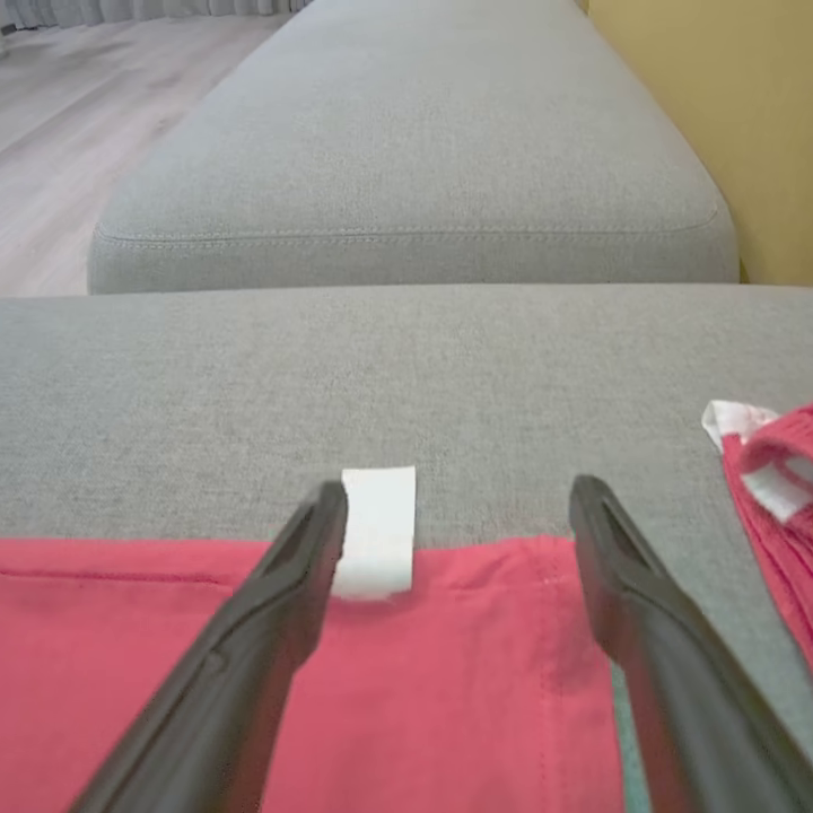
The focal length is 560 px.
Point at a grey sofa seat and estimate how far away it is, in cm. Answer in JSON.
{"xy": [436, 142], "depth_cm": 46.2}
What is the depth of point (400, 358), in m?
0.241
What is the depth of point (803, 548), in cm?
16.3
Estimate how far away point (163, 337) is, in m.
0.259
